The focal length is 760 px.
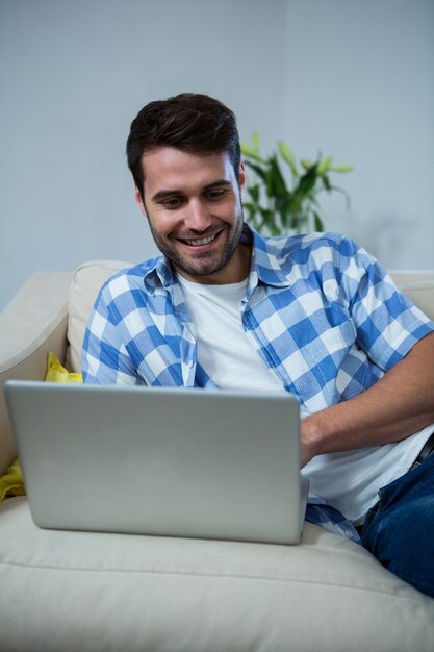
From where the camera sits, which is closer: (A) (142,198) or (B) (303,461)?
(B) (303,461)

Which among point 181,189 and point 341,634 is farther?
point 181,189

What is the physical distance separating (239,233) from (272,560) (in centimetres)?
64

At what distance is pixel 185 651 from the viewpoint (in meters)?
1.07

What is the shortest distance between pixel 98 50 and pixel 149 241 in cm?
77

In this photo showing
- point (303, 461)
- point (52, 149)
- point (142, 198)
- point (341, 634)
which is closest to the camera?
point (341, 634)

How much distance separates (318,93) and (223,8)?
0.51 meters

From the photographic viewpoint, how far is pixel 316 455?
1.34 metres

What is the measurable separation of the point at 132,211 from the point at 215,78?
25.1 inches

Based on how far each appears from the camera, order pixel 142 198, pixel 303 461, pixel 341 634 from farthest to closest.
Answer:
pixel 142 198 → pixel 303 461 → pixel 341 634

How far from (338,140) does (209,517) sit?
7.87ft

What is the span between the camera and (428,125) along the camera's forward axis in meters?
3.00

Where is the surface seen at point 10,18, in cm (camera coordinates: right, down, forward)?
(-78, -116, 288)

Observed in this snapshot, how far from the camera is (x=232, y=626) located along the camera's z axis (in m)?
1.06

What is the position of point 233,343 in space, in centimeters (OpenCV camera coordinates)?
(3, 3, 146)

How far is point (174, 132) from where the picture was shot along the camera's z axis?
138 cm

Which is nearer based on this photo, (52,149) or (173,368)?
(173,368)

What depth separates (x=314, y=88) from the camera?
10.4 ft

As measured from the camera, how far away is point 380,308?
1431 millimetres

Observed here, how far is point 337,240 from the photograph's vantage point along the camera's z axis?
1.50 metres

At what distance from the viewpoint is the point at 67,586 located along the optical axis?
1.10 m

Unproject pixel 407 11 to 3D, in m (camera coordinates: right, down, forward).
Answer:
(0.74, -1.21, 2.96)

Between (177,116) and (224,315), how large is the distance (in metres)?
0.38
